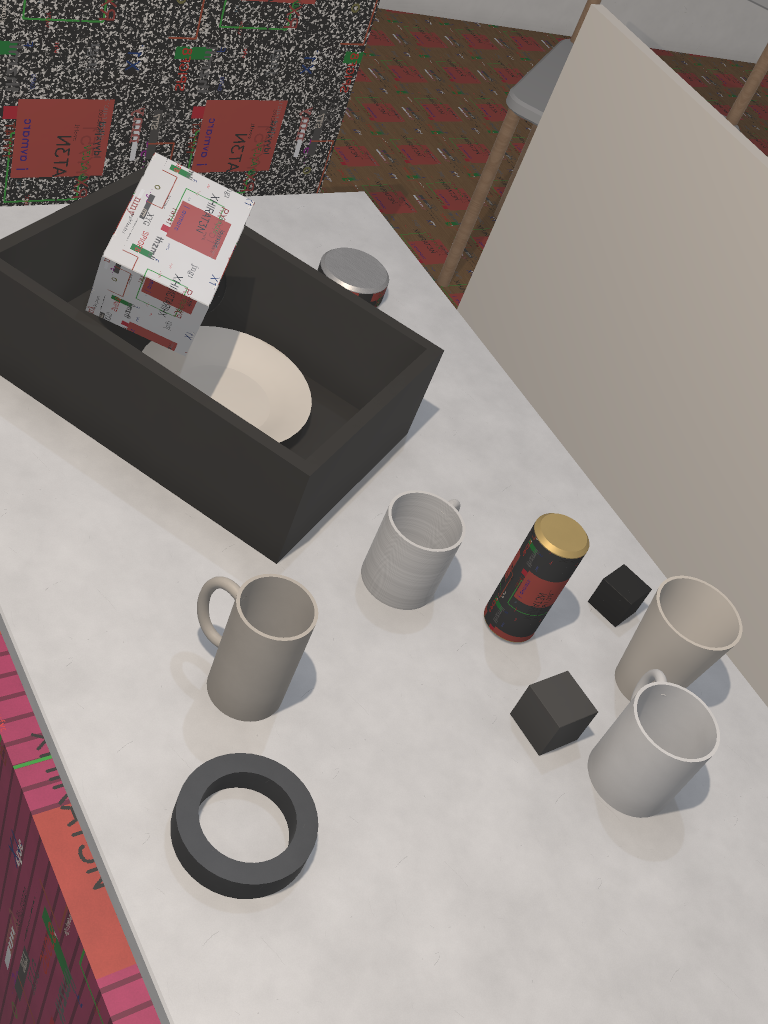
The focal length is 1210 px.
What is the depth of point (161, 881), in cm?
89.0
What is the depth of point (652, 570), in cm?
128.9
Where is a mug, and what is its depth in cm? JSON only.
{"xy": [639, 761], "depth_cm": 101.7}
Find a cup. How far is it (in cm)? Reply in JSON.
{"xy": [671, 649], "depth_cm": 108.1}
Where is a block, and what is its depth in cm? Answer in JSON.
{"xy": [619, 595], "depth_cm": 119.4}
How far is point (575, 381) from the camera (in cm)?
174.4
